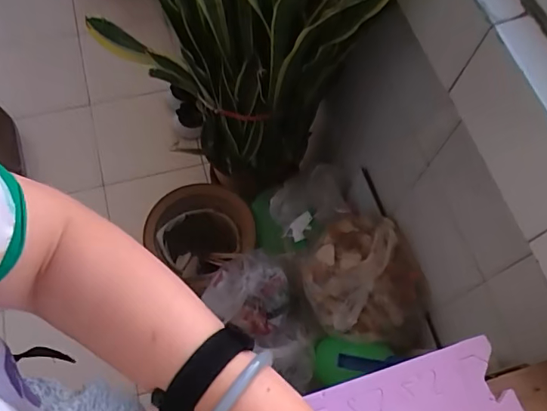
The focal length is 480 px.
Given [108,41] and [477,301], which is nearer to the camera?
[108,41]

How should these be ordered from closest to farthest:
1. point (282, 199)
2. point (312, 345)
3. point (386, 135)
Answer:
point (312, 345) → point (282, 199) → point (386, 135)

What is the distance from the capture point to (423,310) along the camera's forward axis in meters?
0.86

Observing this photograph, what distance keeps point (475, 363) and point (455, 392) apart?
0.119 feet

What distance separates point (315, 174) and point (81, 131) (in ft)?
2.68

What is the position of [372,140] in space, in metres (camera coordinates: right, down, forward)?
(0.260, -0.172, 1.268)

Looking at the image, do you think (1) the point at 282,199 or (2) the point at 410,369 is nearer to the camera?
(2) the point at 410,369

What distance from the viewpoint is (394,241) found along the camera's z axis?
2.852ft

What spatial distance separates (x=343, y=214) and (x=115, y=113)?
83.2 cm

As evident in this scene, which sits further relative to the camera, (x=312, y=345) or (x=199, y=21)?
(x=312, y=345)

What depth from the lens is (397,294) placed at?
849 millimetres

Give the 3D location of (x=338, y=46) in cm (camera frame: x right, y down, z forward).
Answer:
(9.8, -23.8, 71.8)

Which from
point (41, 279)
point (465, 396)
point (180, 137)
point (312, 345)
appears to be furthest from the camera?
point (180, 137)

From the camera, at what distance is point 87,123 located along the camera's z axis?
1.47m

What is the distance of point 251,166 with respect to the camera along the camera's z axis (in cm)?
110.8

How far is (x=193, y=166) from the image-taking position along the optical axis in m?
1.34

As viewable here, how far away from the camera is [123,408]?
612mm

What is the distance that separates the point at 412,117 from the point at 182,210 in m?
0.59

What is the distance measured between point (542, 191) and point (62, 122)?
1.41m

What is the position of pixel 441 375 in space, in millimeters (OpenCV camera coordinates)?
(162, 164, 463)

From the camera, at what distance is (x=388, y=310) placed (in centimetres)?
85.6

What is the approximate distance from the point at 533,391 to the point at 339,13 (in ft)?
1.57

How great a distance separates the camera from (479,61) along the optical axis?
1.759 ft
